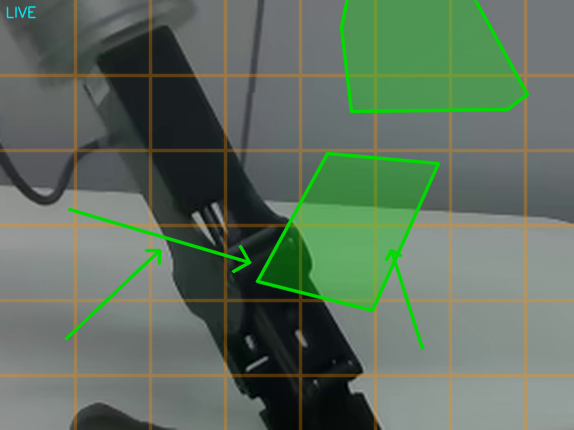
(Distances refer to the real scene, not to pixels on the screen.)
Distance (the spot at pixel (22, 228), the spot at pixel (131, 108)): 25.5 cm
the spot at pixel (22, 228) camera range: 66.6 cm
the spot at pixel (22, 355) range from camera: 53.6 cm
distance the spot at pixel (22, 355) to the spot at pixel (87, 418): 7.0 cm
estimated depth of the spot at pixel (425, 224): 76.3 cm
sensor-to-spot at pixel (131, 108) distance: 42.9 cm
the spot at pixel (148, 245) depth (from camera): 66.8 cm
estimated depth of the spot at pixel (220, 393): 52.7 cm
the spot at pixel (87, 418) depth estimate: 47.8 cm
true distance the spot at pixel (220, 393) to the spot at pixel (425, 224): 26.9 cm
